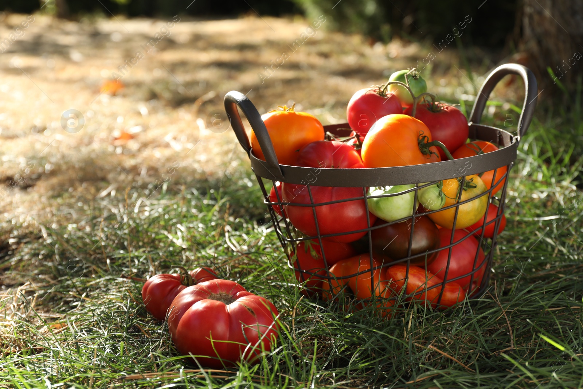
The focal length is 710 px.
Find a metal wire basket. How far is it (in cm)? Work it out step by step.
Pixel: (392, 178)
Edges: (262, 189), (509, 171)
Apparent size = √((509 − 262)² + (189 − 171)²) = 248 px
Physical size ≈ 23.4 cm
Distance from the camera = focal length × physical size / apparent size = 710 × 23.4 / 248 = 67.0 cm
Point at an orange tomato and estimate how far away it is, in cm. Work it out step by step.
Pixel: (288, 134)
Edges: (251, 147), (321, 123)
Apparent size = √((321 − 251)² + (147 − 123)²) = 74 px
Physical size ≈ 7.6 cm
Distance from the camera = focal length × physical size / apparent size = 710 × 7.6 / 74 = 72.9 cm
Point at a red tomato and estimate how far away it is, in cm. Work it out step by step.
Pixel: (221, 323)
Edges: (168, 316), (276, 330)
Apparent size = √((276 − 168)² + (330 − 316)²) = 109 px
Physical size ≈ 9.9 cm
Distance from the camera = focal length × physical size / apparent size = 710 × 9.9 / 109 = 64.5 cm
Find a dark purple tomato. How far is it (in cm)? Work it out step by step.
Pixel: (400, 240)
Edges: (372, 241), (439, 240)
Apparent size = √((439 − 372)² + (241 − 240)²) = 67 px
Physical size ≈ 6.5 cm
Distance from the camera = focal length × physical size / apparent size = 710 × 6.5 / 67 = 68.9 cm
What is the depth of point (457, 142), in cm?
74.4
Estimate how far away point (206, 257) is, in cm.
84.2
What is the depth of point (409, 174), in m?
0.64
